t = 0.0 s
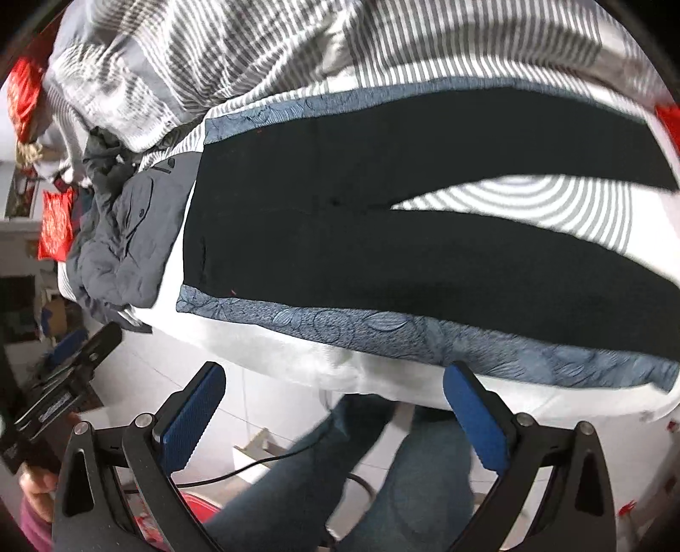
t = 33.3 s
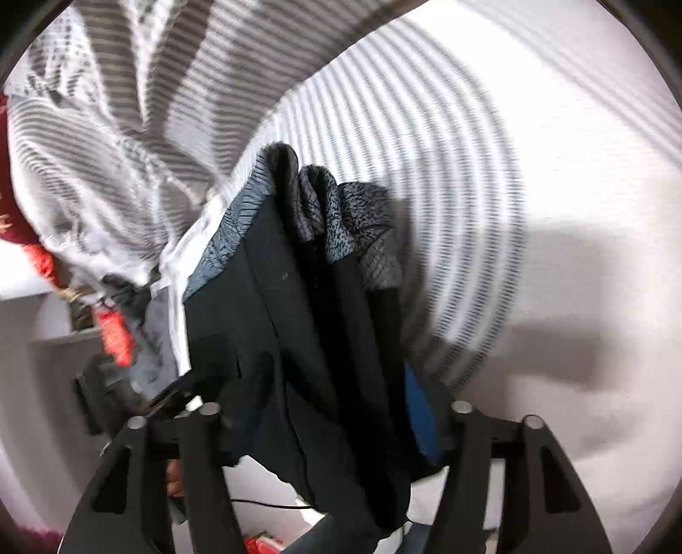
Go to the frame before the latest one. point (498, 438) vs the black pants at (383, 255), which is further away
black pants at (383, 255)
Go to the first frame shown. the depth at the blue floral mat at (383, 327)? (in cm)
26.2
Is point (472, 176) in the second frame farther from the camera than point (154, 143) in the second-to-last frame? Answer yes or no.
No.
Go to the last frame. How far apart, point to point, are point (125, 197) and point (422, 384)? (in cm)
55.9
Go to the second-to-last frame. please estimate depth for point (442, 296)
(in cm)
23.1
